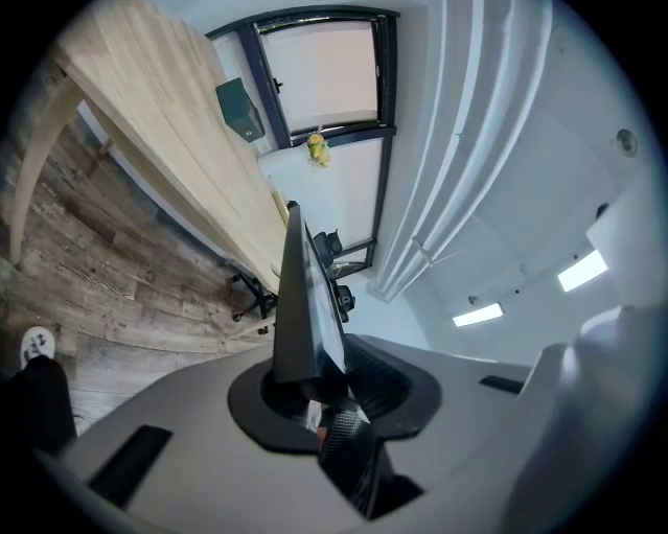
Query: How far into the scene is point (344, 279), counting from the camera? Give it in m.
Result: 3.302 meters
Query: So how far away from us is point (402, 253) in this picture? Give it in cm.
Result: 222.1 centimeters
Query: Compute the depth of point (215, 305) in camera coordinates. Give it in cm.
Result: 96.6 centimeters
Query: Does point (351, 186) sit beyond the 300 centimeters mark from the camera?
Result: no
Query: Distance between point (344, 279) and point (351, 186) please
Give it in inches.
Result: 82.8 inches
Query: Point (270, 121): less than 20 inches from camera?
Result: no
